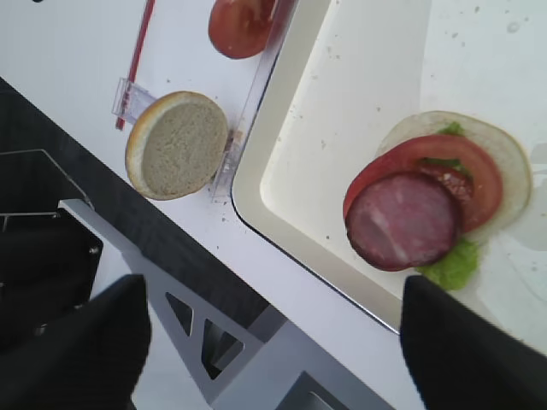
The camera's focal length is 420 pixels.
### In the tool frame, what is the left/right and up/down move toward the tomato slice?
Go 10.2 centimeters right and 0.1 centimeters up.

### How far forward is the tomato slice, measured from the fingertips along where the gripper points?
That'd be 11.1 centimeters.

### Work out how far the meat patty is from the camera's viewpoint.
Depth: 22.6 centimeters.

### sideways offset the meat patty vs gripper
Roughly 6.9 centimeters right.

